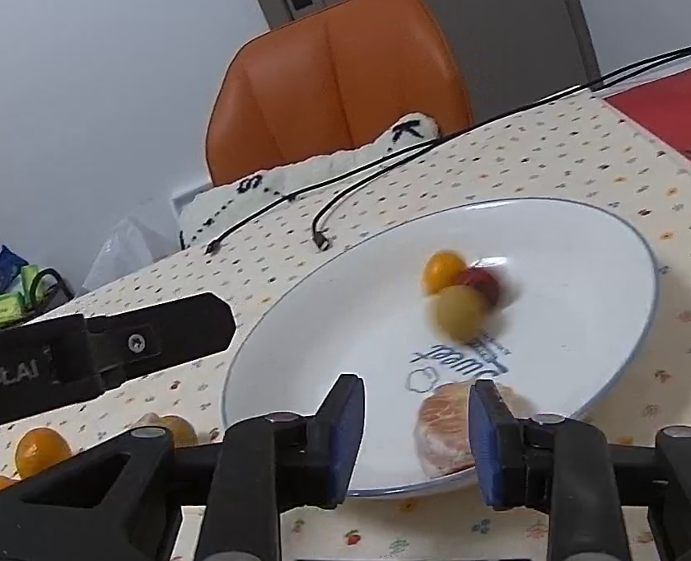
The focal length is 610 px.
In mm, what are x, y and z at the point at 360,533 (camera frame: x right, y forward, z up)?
(4, 231, -101)

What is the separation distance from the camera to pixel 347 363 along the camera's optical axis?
1.070ft

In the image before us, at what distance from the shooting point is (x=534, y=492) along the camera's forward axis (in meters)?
0.09

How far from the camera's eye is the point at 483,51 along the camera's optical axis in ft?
5.52

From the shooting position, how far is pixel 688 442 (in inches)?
3.22

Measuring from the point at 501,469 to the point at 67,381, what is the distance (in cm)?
9.7

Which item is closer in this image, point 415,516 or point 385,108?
point 415,516

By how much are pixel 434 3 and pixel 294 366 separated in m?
1.56

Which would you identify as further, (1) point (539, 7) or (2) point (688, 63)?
(1) point (539, 7)

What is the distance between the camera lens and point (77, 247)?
193.9 cm

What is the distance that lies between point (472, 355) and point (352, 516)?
0.10 metres

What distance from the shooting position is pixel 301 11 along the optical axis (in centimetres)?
162.3

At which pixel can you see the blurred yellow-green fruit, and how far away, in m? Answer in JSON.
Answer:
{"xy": [455, 311], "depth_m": 0.292}

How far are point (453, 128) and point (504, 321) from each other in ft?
1.91

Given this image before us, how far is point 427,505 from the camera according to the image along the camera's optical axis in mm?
229

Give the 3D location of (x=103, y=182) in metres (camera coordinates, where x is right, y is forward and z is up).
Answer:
(-0.777, 1.841, 0.300)

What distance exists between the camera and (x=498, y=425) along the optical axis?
101 millimetres

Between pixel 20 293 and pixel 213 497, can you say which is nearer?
pixel 213 497
